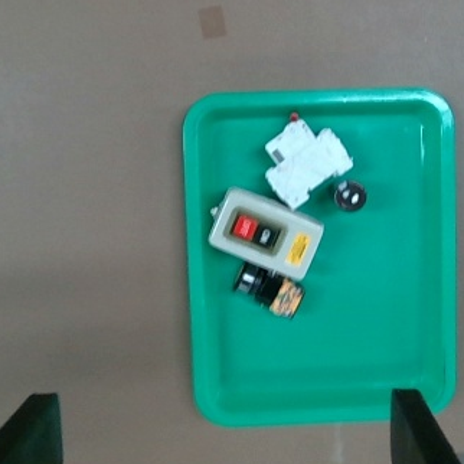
> Q: how far are the fingertips from the green plastic tray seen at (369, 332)? Use centimetres. Return JSON.
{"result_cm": 44.1}
